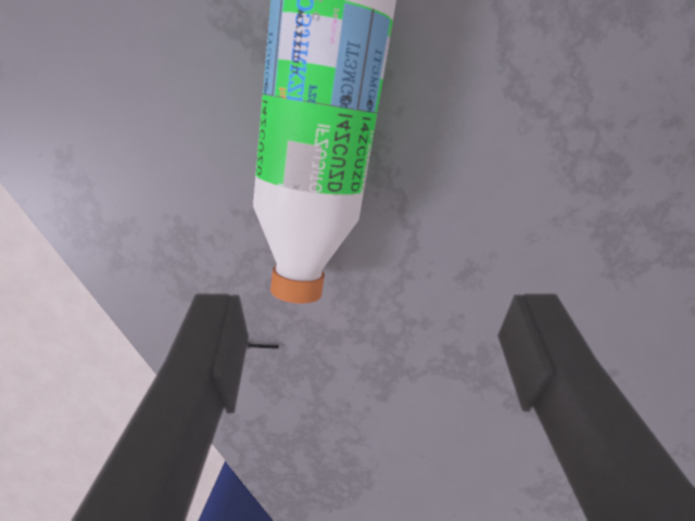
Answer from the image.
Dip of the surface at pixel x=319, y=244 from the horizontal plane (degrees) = 40
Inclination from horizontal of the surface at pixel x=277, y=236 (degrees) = 38
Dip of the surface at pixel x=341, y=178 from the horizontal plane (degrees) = 38
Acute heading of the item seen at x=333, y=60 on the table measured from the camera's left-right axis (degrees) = 81
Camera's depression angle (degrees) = 71
